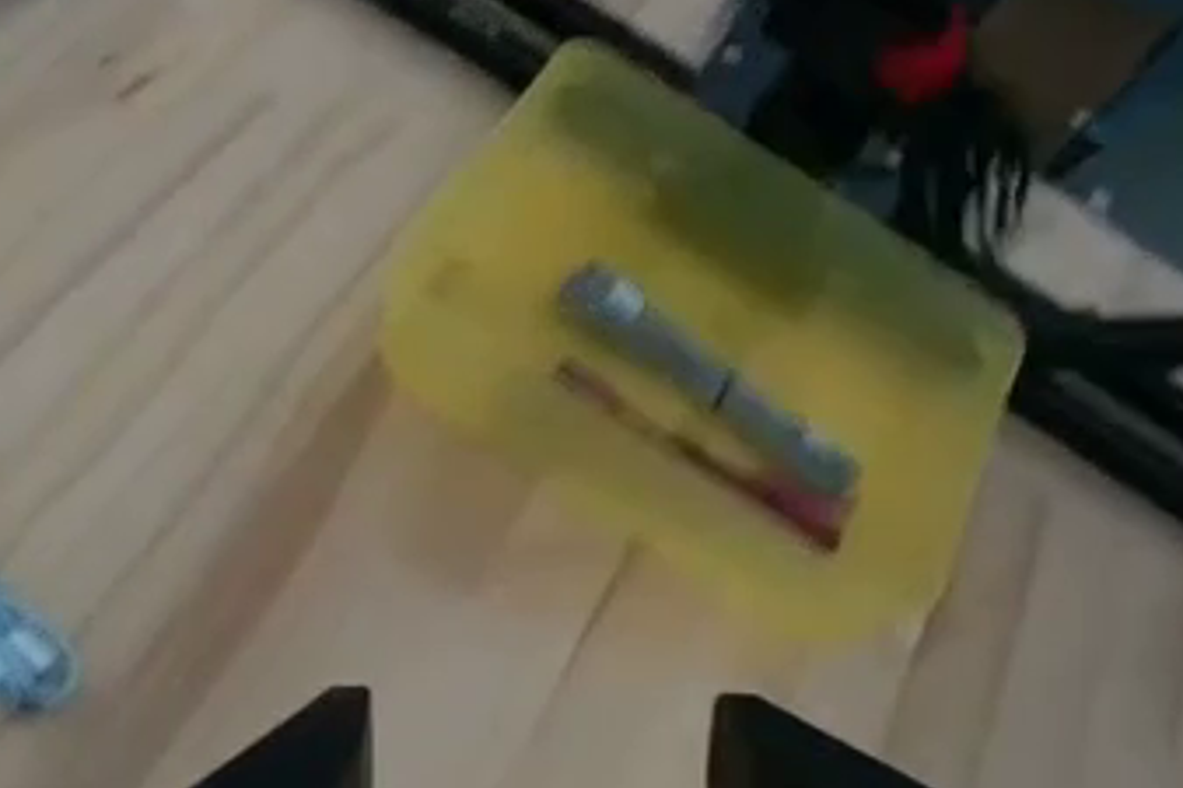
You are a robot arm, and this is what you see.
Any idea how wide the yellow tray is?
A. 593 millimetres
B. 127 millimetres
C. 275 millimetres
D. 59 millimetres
C. 275 millimetres
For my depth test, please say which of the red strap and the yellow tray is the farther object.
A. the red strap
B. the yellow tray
B. the yellow tray
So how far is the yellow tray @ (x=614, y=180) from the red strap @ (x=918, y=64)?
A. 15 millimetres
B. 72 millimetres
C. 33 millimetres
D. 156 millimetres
D. 156 millimetres
